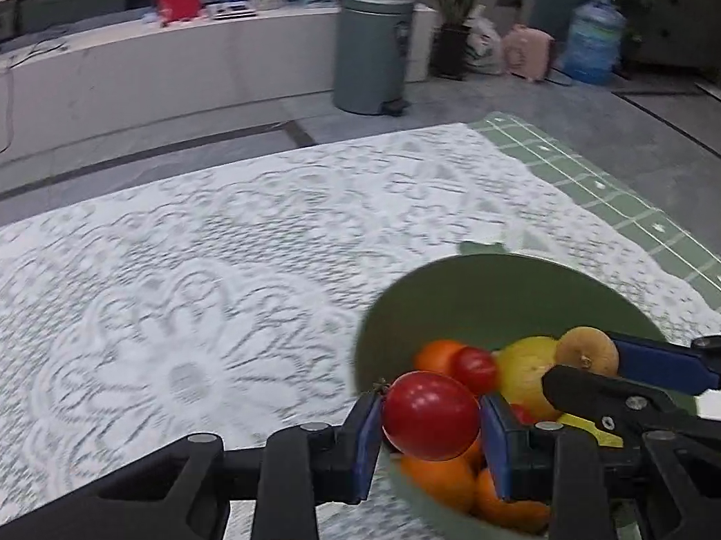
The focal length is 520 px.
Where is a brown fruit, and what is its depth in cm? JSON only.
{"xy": [585, 350], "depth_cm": 19.0}
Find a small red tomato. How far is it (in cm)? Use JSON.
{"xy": [475, 369], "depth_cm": 29.6}
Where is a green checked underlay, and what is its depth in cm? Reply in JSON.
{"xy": [628, 208], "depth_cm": 59.0}
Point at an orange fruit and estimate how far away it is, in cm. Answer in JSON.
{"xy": [438, 357], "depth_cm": 32.1}
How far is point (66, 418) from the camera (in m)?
0.274
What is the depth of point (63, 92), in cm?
118.6
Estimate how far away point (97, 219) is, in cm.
43.1
